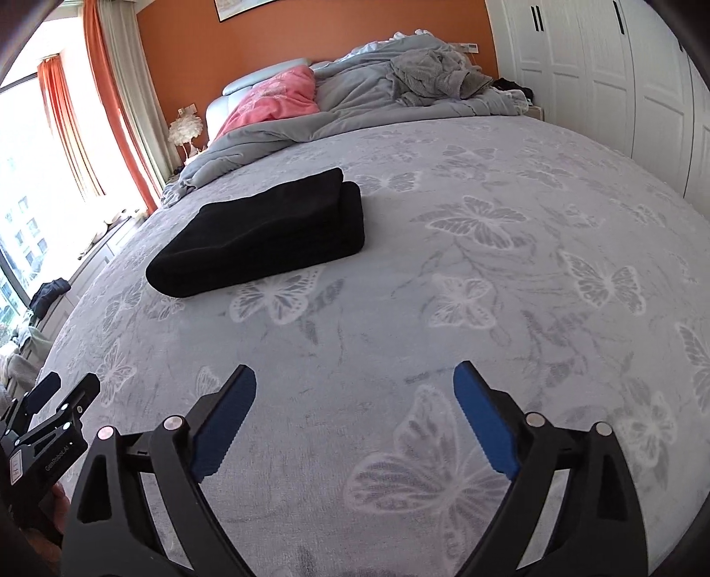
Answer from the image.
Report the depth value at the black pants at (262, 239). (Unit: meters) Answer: 0.297 m
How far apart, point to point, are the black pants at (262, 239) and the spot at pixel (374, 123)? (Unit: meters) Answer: 0.916 m
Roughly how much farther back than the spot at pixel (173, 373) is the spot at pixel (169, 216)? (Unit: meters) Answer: 0.460 m
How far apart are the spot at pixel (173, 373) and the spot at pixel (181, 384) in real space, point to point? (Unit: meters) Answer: 0.024 m
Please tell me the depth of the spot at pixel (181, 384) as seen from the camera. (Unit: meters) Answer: 0.221 m
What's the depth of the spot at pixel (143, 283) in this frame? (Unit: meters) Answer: 0.402 m
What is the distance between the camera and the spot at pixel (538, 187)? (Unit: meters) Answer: 0.361 m
